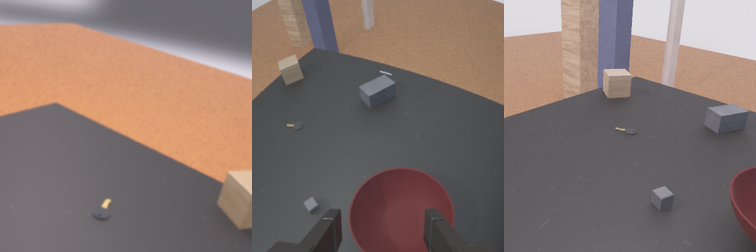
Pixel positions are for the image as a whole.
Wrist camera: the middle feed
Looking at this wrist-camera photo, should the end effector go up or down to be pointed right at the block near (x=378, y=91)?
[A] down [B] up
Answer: [B]
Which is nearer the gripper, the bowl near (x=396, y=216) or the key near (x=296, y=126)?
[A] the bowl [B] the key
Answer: [A]
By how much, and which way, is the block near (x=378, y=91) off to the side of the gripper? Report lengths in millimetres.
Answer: Left by 12 millimeters.
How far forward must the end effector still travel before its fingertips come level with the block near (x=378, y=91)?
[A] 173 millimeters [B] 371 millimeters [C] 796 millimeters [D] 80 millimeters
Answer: [B]
